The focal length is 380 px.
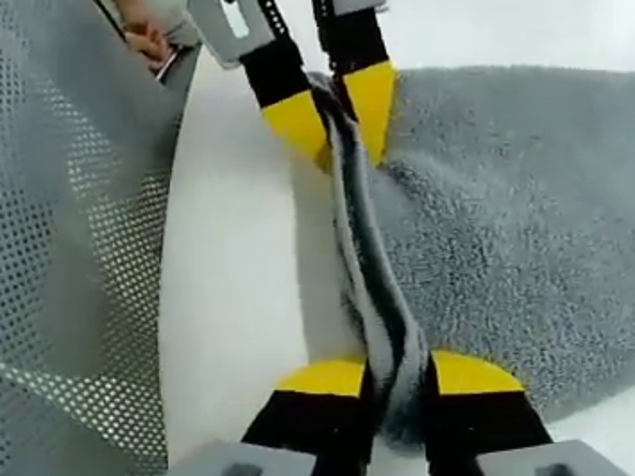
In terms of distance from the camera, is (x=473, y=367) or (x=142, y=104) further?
(x=142, y=104)

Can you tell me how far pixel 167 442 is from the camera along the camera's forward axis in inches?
4.94

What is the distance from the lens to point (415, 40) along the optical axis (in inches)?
9.18

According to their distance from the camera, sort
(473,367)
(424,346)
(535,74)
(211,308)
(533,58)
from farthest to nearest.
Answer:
(533,58), (535,74), (211,308), (424,346), (473,367)

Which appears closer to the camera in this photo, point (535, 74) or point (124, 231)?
point (124, 231)

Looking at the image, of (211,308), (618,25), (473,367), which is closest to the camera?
(473,367)

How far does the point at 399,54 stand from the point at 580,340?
201mm

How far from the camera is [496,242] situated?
141 mm

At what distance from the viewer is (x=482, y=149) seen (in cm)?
16.4

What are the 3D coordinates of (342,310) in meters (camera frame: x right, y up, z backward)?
(0.009, -0.028, -0.146)

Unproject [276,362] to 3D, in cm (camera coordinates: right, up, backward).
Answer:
(-1.7, -4.7, -13.9)

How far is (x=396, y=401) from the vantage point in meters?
0.105

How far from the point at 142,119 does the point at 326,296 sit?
0.459 ft

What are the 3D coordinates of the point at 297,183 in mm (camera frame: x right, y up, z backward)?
(-9, 26, -178)

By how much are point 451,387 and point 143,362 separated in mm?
120

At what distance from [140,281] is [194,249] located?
30 mm

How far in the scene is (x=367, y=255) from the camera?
0.137m

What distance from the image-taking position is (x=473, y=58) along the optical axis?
0.219 metres

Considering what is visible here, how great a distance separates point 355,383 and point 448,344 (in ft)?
0.154

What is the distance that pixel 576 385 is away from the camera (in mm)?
110

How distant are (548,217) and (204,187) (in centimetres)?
16.2

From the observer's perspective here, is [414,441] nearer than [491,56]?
Yes

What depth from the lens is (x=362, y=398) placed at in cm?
9.1
